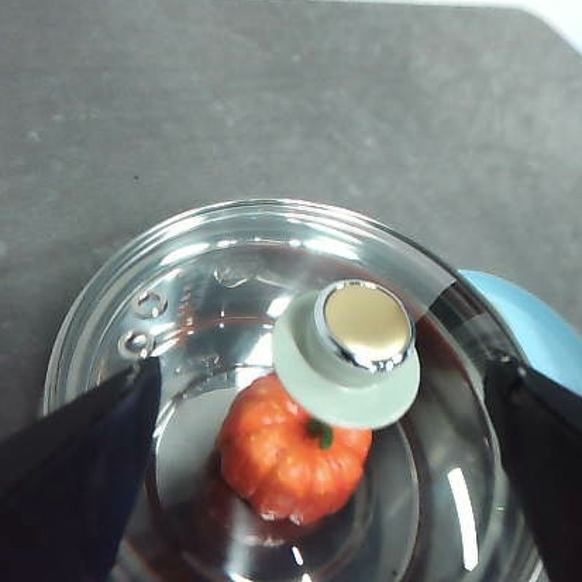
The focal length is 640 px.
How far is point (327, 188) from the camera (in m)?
0.634
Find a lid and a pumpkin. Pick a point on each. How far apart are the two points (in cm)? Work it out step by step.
Lid: at (196, 293), depth ≈ 37.0 cm
Pumpkin: at (296, 465), depth ≈ 32.1 cm
Difference across the image ≈ 10.2 cm
Depth difference = 37.0 - 32.1 = 4.9 cm
Total distance = √(difference across the image² + depth difference²) = √(10.2² + 4.9²) = 11.3 cm
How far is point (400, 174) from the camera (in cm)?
69.5
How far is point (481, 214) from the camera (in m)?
0.694
